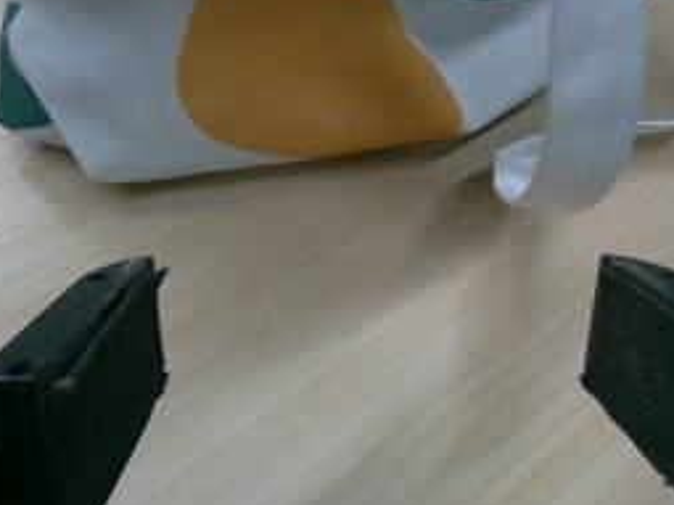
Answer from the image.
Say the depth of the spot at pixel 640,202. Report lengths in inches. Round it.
9 in.
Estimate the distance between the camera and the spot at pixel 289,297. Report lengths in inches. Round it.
8 in.
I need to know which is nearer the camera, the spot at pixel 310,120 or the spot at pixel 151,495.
The spot at pixel 151,495.
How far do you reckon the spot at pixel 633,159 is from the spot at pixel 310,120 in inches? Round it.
6 in.
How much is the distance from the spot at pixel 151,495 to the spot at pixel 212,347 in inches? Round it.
2 in.
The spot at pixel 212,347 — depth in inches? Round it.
7 in.
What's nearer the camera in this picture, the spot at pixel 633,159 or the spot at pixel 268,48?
The spot at pixel 268,48.
